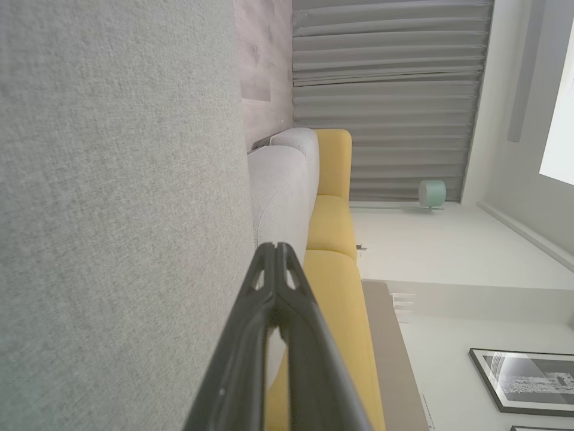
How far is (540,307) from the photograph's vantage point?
1.962 meters

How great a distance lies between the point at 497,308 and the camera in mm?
2006

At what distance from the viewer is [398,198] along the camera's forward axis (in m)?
3.788

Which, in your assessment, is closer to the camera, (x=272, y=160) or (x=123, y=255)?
(x=123, y=255)

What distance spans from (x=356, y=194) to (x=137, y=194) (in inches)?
149.89

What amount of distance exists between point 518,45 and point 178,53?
13.545 ft

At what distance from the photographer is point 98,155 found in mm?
130

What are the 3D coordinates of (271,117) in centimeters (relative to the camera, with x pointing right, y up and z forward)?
(-12.2, 77.2, 233.9)

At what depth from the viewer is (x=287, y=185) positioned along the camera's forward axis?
3.152 ft

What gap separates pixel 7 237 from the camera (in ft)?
0.305

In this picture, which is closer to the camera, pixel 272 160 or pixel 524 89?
pixel 272 160

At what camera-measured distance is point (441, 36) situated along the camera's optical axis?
3176mm

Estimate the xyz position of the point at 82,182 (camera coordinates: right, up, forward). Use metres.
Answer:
(-0.089, 0.015, 0.122)

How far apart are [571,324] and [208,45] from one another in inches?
109.00

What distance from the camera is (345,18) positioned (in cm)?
322.8

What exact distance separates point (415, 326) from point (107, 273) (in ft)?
7.293

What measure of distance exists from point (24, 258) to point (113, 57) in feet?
0.334

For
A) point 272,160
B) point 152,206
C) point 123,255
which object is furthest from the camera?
point 272,160

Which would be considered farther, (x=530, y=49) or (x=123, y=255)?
(x=530, y=49)

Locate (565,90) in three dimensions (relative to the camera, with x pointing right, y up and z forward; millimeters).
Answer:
(2331, 1045, 2468)

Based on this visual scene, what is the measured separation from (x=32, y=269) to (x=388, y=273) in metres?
2.246

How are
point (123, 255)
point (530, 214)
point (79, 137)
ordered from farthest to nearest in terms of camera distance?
1. point (530, 214)
2. point (123, 255)
3. point (79, 137)

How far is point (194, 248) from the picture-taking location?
0.714 ft
